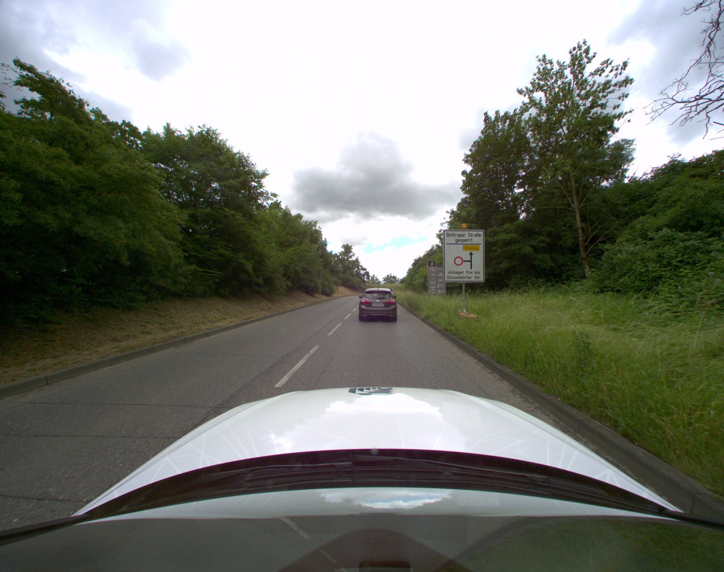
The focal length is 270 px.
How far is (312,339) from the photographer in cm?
807

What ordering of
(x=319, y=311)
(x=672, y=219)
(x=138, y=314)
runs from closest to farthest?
(x=138, y=314), (x=672, y=219), (x=319, y=311)

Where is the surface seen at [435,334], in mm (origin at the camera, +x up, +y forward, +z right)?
(-1626, 8897, 2229)

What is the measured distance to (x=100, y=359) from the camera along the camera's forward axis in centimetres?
513

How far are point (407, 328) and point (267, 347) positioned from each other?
530 centimetres

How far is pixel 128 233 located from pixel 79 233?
2.35 feet

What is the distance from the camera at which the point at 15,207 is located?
4458 millimetres

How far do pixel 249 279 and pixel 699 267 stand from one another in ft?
63.2

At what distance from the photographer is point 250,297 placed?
57.2 ft

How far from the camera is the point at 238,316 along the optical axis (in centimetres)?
1304

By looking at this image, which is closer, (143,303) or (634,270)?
(143,303)

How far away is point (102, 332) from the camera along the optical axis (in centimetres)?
716

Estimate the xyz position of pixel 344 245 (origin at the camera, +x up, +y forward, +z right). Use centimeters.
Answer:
(957, 6712, -560)

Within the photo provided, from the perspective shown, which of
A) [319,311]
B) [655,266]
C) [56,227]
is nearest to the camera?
[56,227]

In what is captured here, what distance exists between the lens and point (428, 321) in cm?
1101

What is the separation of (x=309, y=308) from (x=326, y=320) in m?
7.42

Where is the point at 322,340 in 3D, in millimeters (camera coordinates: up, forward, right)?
(-1600, 7870, -1290)

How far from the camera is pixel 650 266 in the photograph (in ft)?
30.2

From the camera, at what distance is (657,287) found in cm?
860

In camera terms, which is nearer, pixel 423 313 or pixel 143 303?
pixel 143 303

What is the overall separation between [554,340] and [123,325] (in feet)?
35.5

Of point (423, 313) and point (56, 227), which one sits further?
point (423, 313)

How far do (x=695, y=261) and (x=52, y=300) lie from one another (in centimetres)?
1842
